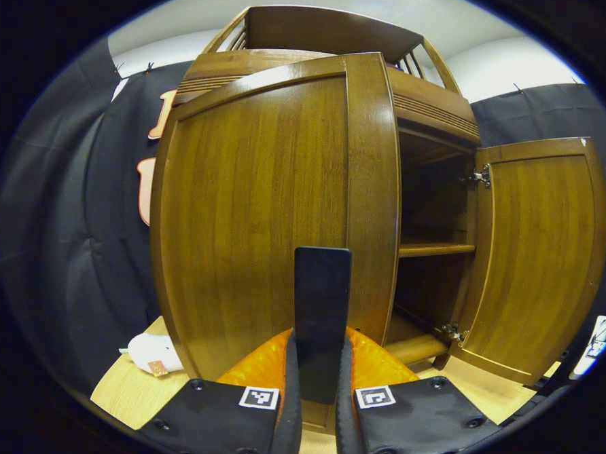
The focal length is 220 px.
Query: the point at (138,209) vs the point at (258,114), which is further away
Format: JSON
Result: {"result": "point at (138,209)"}
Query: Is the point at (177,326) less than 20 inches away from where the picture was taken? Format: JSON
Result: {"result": true}
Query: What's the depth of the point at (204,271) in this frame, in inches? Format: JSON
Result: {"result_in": 7}
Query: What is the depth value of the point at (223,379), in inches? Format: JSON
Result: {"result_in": 3}
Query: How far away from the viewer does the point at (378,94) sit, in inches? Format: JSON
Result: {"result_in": 5}
